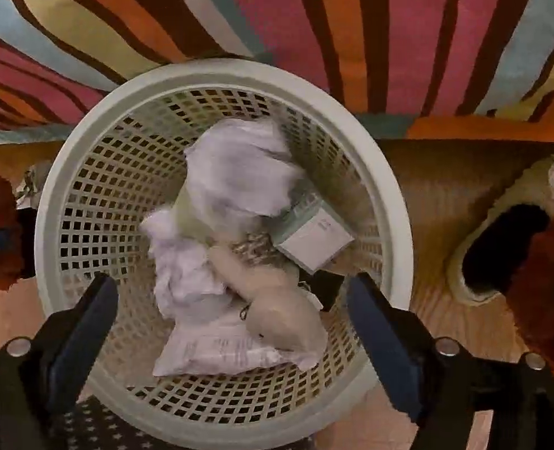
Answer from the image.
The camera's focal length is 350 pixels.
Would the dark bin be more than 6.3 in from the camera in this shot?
dark bin not found
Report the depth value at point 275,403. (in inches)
8.6 in
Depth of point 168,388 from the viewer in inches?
9.2 in
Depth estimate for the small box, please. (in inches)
9.1 in
